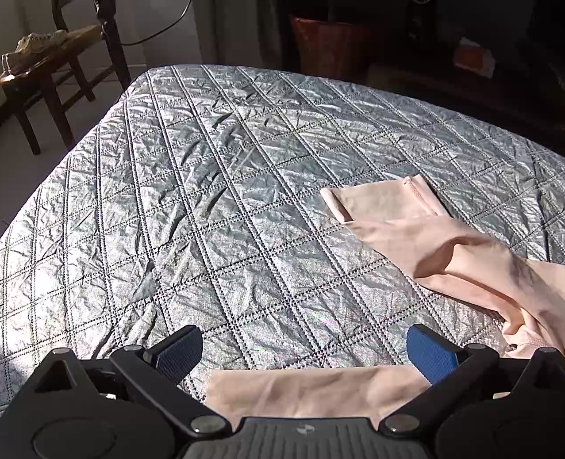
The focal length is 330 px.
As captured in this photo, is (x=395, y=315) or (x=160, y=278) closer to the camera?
(x=395, y=315)

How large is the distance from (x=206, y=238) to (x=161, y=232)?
0.049 metres

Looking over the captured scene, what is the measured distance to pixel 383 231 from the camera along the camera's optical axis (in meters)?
0.291

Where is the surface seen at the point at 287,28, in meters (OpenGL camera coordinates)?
(0.005, 0.640, -0.913)

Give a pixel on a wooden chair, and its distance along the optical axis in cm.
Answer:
[54,65], 77.5 cm

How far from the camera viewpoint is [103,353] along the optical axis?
23.8cm

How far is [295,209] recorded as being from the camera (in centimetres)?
32.2

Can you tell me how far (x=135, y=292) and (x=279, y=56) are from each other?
95.2cm

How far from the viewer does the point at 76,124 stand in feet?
4.007

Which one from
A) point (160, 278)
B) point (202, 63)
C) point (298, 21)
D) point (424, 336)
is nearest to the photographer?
point (424, 336)

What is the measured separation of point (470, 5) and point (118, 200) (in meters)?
1.034

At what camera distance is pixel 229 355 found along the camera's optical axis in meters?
0.238

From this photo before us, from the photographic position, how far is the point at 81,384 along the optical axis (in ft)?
0.218

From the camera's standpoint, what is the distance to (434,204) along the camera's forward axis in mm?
316

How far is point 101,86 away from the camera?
1.406 metres

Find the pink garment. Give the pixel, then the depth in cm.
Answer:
(461,254), 24.6 cm

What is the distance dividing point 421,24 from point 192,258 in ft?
3.226

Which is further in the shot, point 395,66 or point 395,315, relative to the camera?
point 395,66

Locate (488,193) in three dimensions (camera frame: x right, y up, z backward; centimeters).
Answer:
(23.8, 4.6, -32.9)

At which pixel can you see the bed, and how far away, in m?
(226,198), 0.337 m
